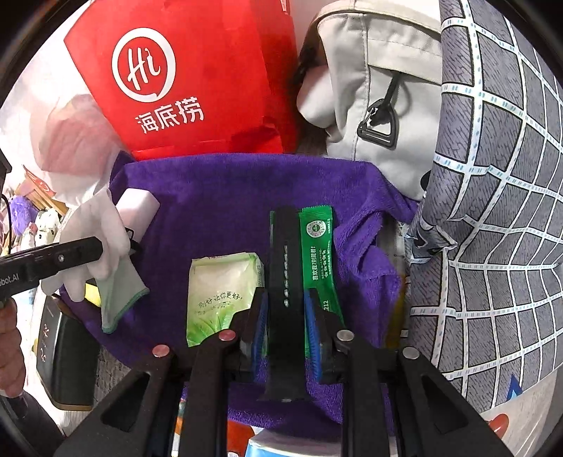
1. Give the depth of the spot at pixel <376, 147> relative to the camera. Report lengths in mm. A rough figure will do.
155 mm
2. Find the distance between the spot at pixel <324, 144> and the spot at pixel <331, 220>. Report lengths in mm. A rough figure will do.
108 mm
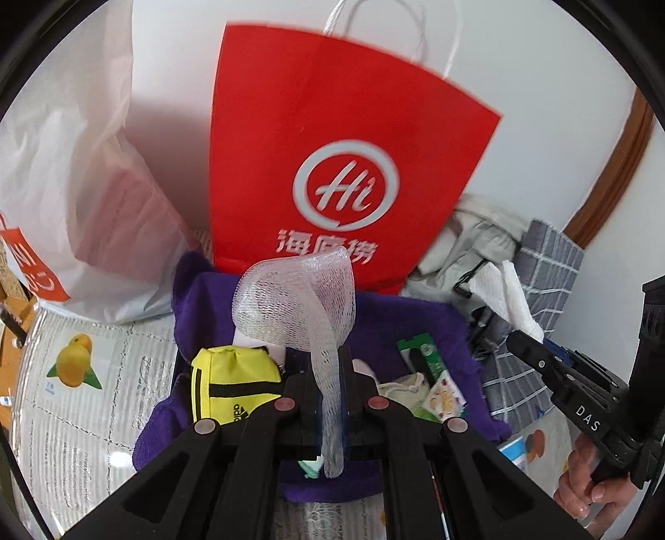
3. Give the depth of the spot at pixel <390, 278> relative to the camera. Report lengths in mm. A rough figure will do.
289 mm
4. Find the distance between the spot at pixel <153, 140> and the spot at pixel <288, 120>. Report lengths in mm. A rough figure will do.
208 mm
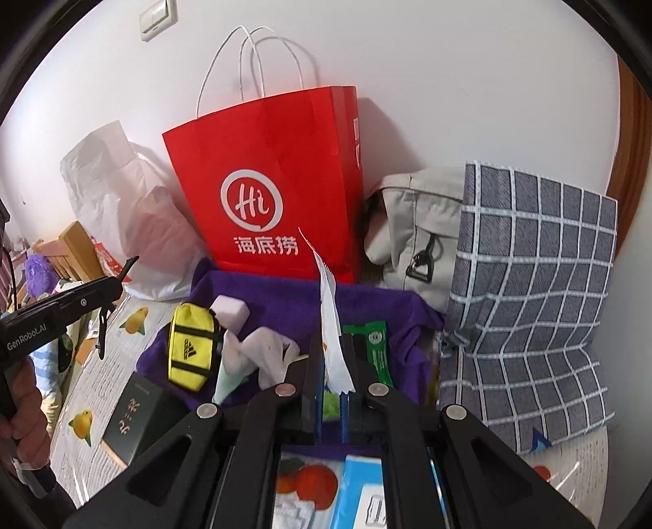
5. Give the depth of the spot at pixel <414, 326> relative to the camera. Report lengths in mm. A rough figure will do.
270 mm
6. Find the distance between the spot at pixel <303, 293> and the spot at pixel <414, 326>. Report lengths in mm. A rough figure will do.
154 mm
